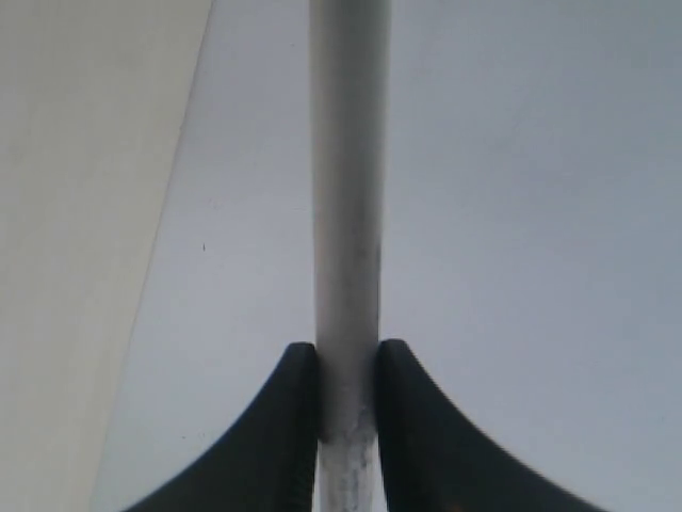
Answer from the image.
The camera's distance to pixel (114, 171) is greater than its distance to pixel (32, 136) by 8.8 centimetres.
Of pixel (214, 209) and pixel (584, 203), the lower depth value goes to pixel (584, 203).
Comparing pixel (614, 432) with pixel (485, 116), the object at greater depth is pixel (614, 432).
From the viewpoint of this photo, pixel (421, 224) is 37.1 centimetres away.
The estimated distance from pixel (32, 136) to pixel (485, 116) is 26.0 centimetres.
